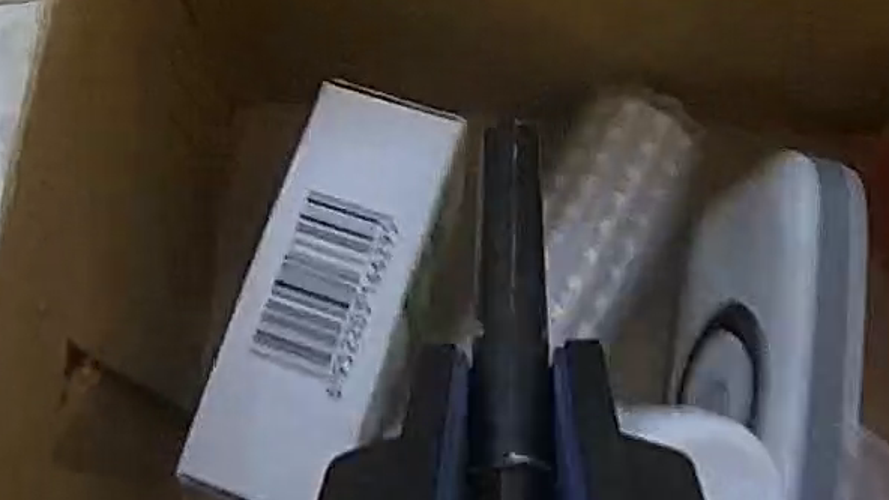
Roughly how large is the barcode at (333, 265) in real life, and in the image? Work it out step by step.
Actual span: about 3.1 cm
Edge pixels: (294, 369), (357, 204)
Span in pixels = sqrt((357 - 294)^2 + (369 - 204)^2) = 177 px
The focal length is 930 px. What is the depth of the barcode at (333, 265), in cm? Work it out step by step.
Depth = focal length * actual span / span in pixels = 930 * 3.1 / 177 = 16.3 cm
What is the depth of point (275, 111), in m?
0.223
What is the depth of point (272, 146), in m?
0.220
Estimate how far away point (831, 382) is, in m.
0.146
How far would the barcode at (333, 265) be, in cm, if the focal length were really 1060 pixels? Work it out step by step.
Depth = focal length * actual span / span in pixels = 1060 * 3.1 / 177 = 18.6 cm
